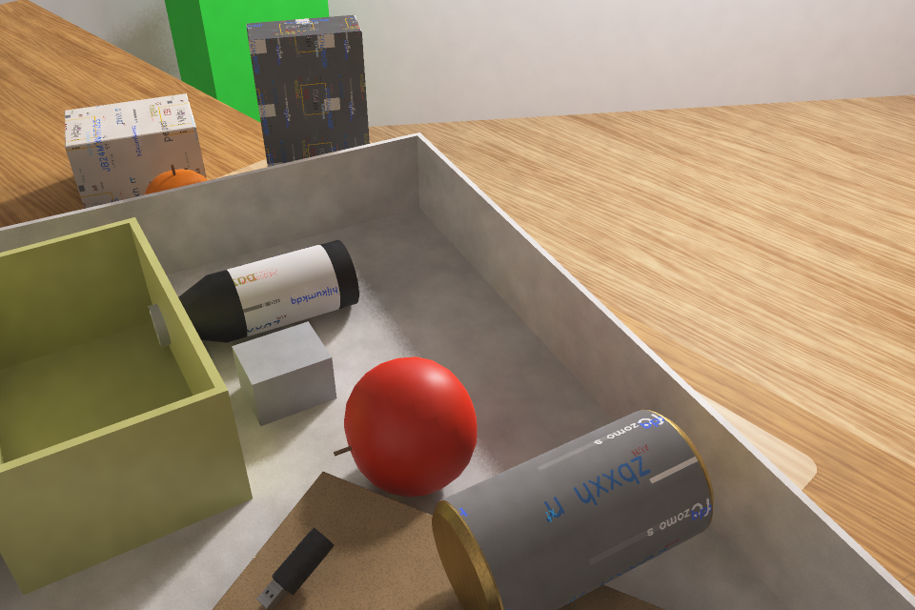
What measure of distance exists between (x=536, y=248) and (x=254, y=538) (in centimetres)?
26.3

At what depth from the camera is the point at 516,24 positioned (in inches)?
111.54

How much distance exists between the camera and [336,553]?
1.400 ft

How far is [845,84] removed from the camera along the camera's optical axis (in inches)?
123.96

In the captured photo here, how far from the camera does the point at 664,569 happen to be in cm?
45.8

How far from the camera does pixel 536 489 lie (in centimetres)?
37.4

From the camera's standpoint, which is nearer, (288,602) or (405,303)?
(288,602)

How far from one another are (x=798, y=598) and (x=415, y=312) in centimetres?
32.7

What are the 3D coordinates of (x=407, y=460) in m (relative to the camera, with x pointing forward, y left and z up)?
(0.450, 0.027, -0.084)

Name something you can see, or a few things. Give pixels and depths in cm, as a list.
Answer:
- plug [295,568]: 40.1 cm
- block [285,373]: 52.8 cm

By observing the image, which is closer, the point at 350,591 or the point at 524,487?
the point at 524,487

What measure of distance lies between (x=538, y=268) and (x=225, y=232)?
10.41 inches

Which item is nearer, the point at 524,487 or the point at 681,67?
the point at 524,487

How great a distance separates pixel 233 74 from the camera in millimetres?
2258

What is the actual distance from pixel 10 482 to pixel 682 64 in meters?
2.958

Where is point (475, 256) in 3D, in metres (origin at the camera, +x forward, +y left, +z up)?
(0.675, -0.014, 0.039)

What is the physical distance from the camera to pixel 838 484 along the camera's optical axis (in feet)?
1.671

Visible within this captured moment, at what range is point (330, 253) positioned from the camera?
611 millimetres
